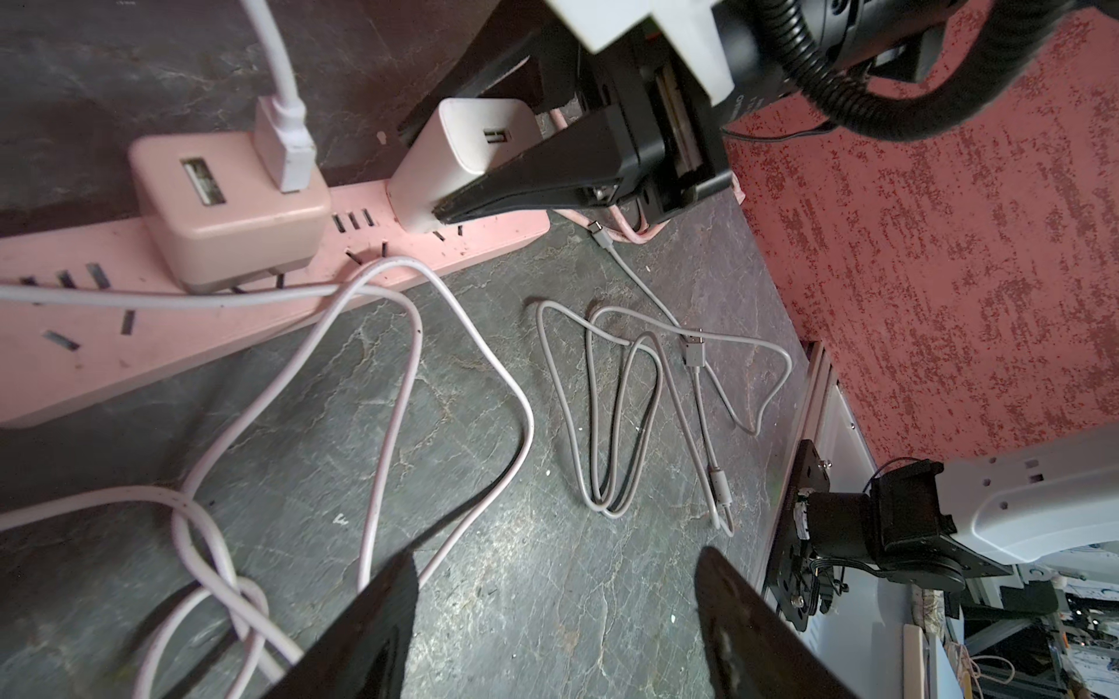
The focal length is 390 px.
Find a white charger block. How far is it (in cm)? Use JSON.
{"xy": [475, 132], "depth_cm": 14.5}
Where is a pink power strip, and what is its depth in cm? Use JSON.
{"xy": [122, 341], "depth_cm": 11.7}
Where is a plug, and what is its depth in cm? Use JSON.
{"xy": [235, 231], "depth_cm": 10.4}
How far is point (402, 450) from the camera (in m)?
0.188
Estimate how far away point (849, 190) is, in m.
0.530
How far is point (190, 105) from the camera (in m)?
0.163
